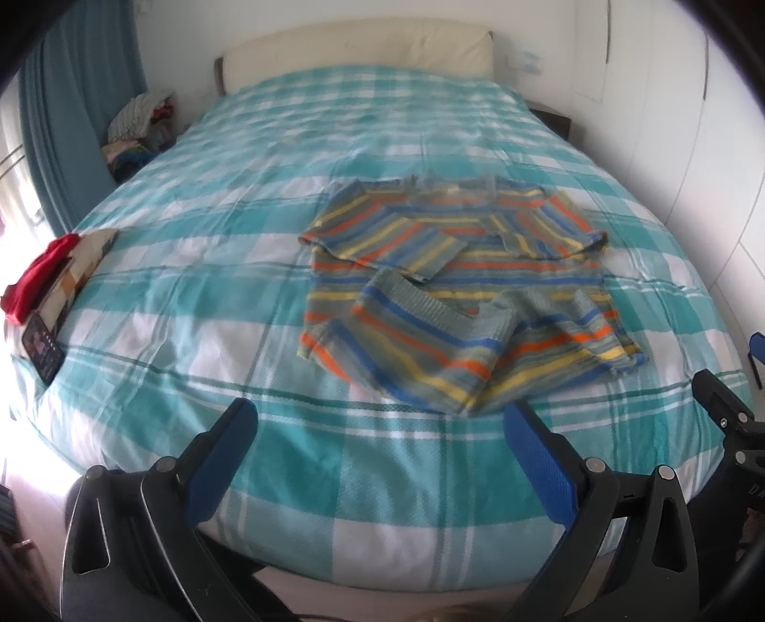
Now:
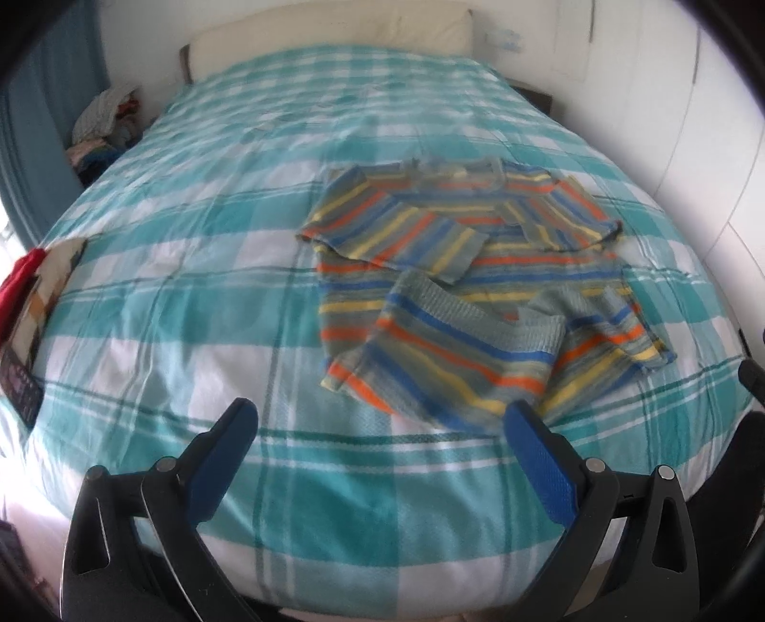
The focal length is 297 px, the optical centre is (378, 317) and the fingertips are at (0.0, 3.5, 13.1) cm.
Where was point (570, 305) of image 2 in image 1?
[533, 304]
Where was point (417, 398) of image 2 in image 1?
[369, 368]
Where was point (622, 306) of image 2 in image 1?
[591, 308]
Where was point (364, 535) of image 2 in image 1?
[311, 484]
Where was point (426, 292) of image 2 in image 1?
[397, 287]
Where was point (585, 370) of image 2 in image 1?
[542, 363]
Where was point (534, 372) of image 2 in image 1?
[479, 356]
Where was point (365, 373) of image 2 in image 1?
[327, 343]
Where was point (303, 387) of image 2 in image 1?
[284, 357]
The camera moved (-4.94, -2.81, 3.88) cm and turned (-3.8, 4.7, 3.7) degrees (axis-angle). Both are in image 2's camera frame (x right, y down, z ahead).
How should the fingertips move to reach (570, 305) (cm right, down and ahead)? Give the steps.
Match in image 1: (533, 304)
Lens distortion: too large to triangulate
Estimated depth: about 23.5 cm
Right of the camera: about 17.8 cm
Down from the camera: about -1.1 cm
From the fingertips = (right, down, depth) - fingertips = (17.8, -1.1, 23.5) - (0.0, 3.5, 13.1) = (17.8, -4.6, 10.4) cm
Between the fingers? no
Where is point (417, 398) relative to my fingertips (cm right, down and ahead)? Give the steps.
Match in image 1: (369, 368)
Lens distortion: small
Without the rotation = (369, 368) rotated by (3.8, -4.7, -3.7) degrees = (347, 349)
Parallax in x = 347 - 417 = -70 px
Pixels from centre = 347 - 378 = -31 px
Depth = (focal length * move right - pixels from centre * move ahead) / parallax = (297 * (-4.94) - (-31) * 3.88) / (-70) = (-1467.18 - (-120.28)) / (-70) = -1346.9 / (-70) = 19.2 cm
Right of the camera: about 2.6 cm
Down from the camera: about 5.4 cm
From the fingertips = (right, down, depth) - fingertips = (2.6, 5.4, 19.2) - (0.0, 3.5, 13.1) = (2.6, 1.9, 6.1) cm
Between the fingers? no
